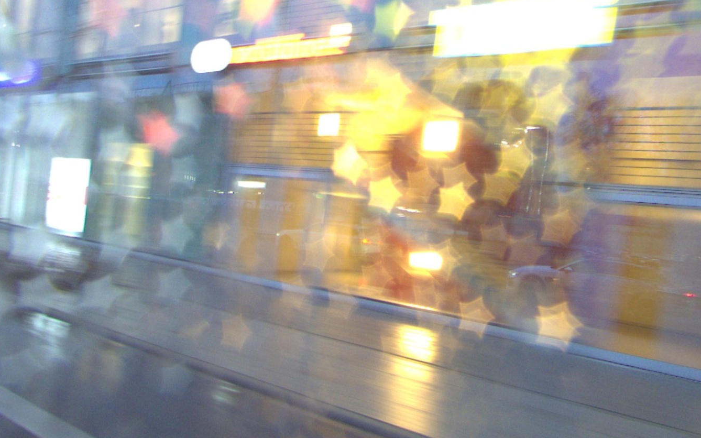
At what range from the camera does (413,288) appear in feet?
39.4

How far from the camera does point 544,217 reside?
8150 mm

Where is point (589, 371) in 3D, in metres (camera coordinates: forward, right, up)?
(7.62, 3.35, -2.08)

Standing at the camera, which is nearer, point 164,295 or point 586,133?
point 586,133

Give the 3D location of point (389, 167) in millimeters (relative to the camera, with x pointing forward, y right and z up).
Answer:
(12486, 881, 1162)

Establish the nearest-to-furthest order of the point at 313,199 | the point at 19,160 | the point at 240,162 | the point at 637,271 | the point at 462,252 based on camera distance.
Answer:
the point at 637,271
the point at 313,199
the point at 240,162
the point at 19,160
the point at 462,252

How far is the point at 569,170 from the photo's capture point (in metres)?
8.01

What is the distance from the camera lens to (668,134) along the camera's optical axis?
7.43 metres

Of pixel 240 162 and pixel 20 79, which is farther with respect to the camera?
pixel 20 79

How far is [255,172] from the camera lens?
10842mm

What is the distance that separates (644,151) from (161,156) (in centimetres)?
974

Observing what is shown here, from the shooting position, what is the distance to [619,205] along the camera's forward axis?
771 cm

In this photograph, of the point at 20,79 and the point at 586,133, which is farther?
the point at 20,79

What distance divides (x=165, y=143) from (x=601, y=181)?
30.5 ft

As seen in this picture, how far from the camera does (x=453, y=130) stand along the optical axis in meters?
8.92

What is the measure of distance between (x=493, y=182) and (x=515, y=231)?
0.83m

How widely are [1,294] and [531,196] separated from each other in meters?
8.07

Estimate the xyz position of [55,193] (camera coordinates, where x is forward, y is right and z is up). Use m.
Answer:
(8.24, -4.94, 0.42)

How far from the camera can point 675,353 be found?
7246 mm

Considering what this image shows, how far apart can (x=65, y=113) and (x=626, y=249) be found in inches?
350

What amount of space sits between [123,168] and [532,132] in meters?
9.88

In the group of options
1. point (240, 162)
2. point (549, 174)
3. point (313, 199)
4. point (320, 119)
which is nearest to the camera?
point (549, 174)

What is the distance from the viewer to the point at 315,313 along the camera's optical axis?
347 inches
